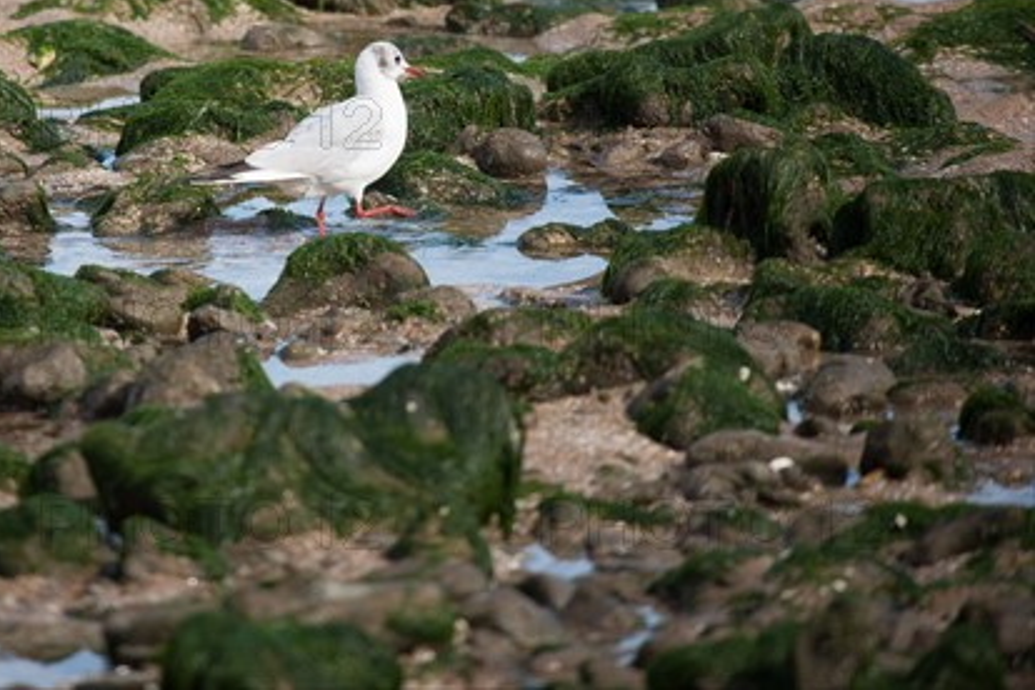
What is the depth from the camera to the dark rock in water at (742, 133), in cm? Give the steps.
Edges: (703, 123), (780, 142)
Real span across the view ≈ 37.5 cm
Span in pixels = √((780 − 703)² + (142 − 123)²) = 79 px
Focal length ≈ 4990 px
Distance from the camera = focal length × real span / span in pixels = 4990 × 37.5 / 79 = 2368.7 cm
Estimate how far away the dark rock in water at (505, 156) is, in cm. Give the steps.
Edges: (471, 153), (548, 153)
Real span across the view ≈ 35.4 cm
Span in pixels = 548 − 471 = 77 px
Distance from the camera = focal length × real span / span in pixels = 4990 × 35.4 / 77 = 2294.1 cm
